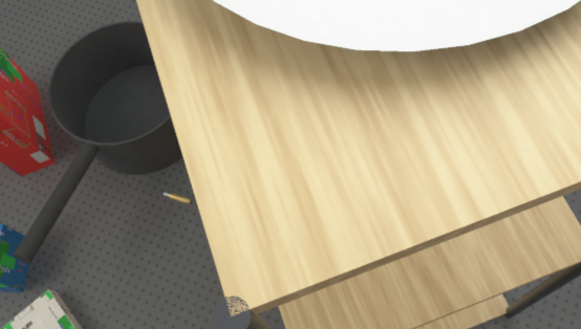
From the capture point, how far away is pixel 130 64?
0.95 m

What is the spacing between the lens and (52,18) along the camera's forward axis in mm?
1023

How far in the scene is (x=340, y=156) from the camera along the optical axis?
220 millimetres

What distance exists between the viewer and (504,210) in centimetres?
20.6

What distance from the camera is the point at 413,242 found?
0.20m

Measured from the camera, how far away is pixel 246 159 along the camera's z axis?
0.732 feet

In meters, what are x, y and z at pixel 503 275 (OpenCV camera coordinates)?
(0.175, 0.090, 0.486)

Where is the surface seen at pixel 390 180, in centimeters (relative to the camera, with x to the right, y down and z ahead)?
(3.6, 0.6, 21.5)

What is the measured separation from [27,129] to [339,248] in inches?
29.82

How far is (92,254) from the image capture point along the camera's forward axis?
85.3 cm

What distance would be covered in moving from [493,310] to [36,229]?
1.885 ft

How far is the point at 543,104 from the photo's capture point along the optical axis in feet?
0.72

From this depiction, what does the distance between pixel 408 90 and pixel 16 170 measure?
2.634ft

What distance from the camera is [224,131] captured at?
0.23 metres

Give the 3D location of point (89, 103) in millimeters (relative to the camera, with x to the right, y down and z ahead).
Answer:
(-318, -98, 942)
